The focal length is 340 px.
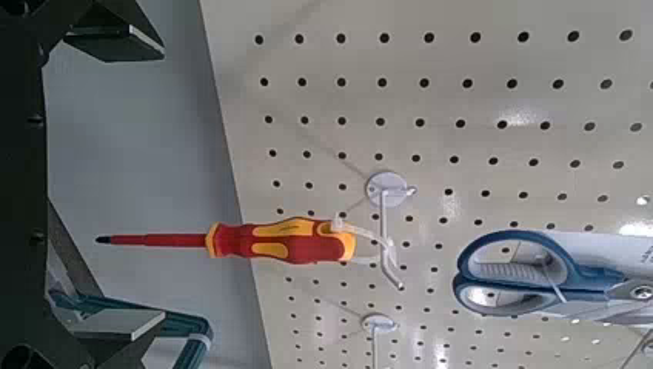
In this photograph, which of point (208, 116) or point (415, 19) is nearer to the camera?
point (415, 19)

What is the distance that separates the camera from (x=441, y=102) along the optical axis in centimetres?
23.6

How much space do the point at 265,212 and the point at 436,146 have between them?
16.0 centimetres

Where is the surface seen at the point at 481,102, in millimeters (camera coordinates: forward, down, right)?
(233, -61, 107)

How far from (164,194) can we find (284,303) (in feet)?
0.584

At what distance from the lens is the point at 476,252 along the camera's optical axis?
29.9cm

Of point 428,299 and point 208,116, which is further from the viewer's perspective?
point 428,299

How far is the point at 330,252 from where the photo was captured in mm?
205

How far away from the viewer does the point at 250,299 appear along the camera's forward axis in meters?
0.433

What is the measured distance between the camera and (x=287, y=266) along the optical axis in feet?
1.119

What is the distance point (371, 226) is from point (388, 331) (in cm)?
14.1

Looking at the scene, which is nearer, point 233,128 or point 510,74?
point 510,74

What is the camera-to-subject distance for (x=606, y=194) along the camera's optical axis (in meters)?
0.255

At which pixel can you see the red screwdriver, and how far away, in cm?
[259, 243], 21.6 cm

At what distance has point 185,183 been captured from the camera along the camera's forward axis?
0.348 meters

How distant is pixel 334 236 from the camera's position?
20.5cm

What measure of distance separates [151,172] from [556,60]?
363 mm

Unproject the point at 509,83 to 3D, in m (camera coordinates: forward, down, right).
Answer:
(0.224, -0.071, 0.122)
